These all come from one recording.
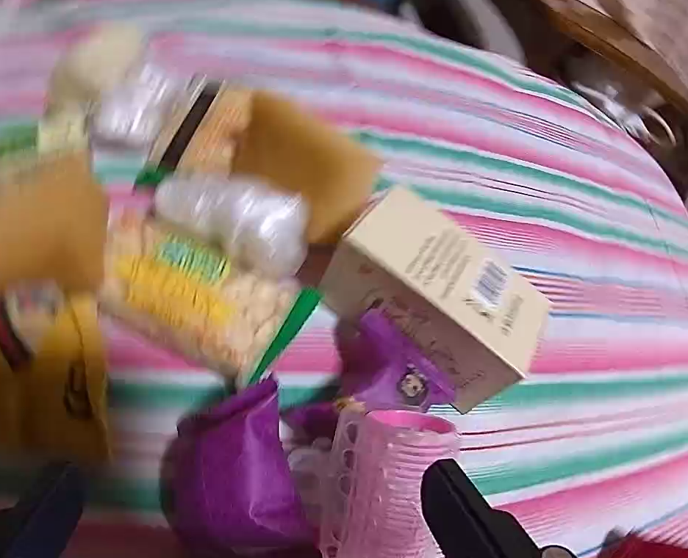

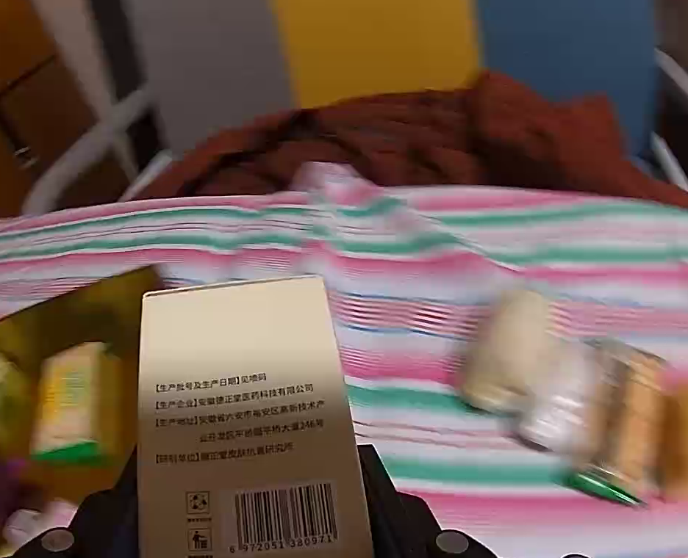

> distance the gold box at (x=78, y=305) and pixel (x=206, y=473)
They're about 12.4 in apart.
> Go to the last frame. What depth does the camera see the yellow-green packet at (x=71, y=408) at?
It's 10.9 in away.
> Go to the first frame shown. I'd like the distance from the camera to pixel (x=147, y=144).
Approximately 9.4 in.
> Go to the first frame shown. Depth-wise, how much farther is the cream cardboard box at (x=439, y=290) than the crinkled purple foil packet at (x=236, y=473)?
Around 2.2 in, I think.
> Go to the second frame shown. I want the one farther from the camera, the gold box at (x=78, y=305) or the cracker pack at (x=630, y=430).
The gold box is further.
